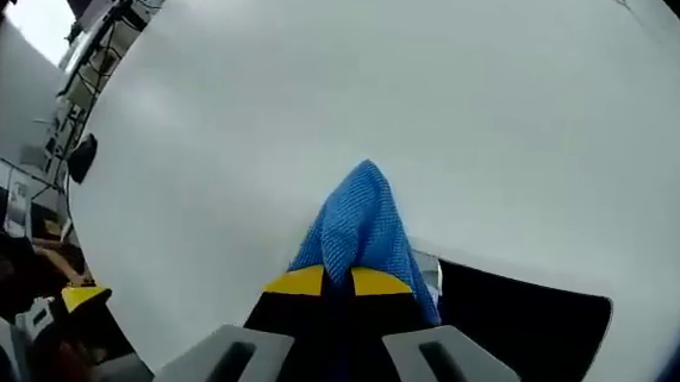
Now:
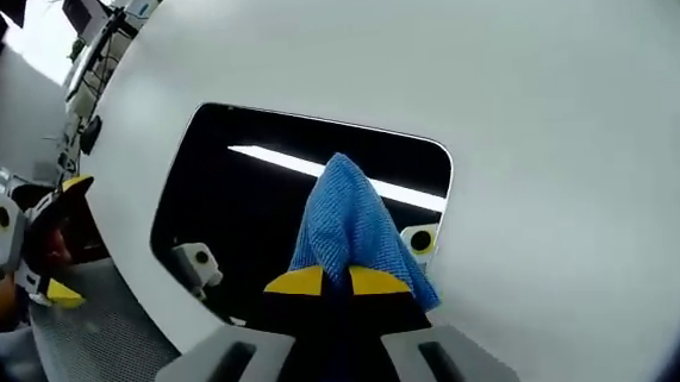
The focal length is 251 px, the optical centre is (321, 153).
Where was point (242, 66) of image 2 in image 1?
[397, 159]
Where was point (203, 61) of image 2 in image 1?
[294, 116]
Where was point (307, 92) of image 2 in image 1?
[517, 239]
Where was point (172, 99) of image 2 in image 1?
[236, 172]
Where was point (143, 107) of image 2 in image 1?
[171, 160]
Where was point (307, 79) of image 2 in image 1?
[515, 218]
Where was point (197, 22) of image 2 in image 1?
[255, 33]
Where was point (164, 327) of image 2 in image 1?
out of view
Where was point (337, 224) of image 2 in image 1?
moved
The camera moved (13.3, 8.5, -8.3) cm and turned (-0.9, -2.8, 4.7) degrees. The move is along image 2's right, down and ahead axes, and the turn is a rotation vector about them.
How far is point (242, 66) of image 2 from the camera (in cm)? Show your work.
Same point in image 1: (397, 159)
Lens distortion: too large to triangulate
Depth by eye ~ 23.1 cm
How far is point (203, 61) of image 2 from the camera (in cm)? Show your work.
Same point in image 1: (294, 116)
Lens distortion: too large to triangulate
Depth by eye ~ 27.1 cm
